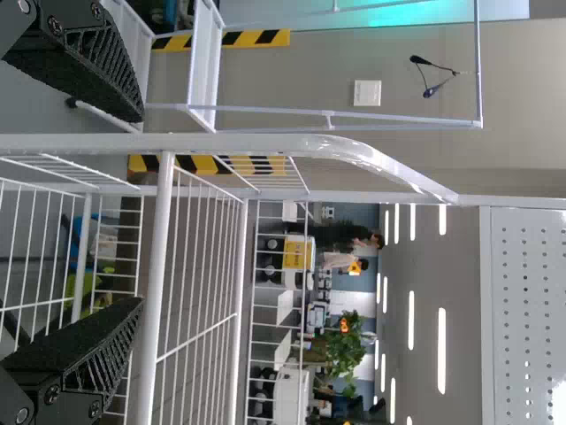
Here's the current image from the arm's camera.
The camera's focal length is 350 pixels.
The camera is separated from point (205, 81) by 5 feet.
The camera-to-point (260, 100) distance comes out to 5 feet.
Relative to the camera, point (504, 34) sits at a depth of 5 feet.
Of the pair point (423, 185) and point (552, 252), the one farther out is point (552, 252).
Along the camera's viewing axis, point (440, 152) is 5 feet out.
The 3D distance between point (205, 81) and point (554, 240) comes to 5 feet.
